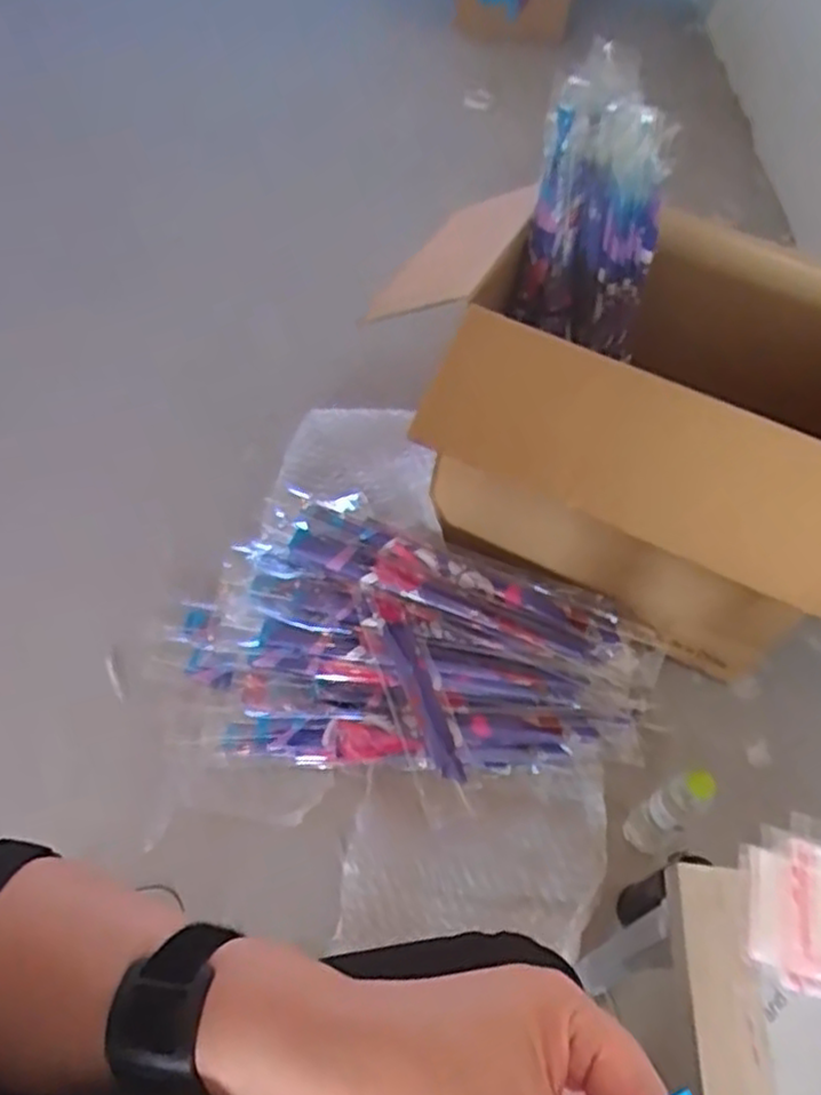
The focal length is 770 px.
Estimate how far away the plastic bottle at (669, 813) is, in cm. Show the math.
Edges: (703, 769), (635, 849)
True span: about 14.1 cm
Span in pixels = sqrt((703 - 635)^2 + (849 - 769)^2) = 105 px
Depth = focal length * true span / span in pixels = 770 * 14.1 / 105 = 103.4 cm
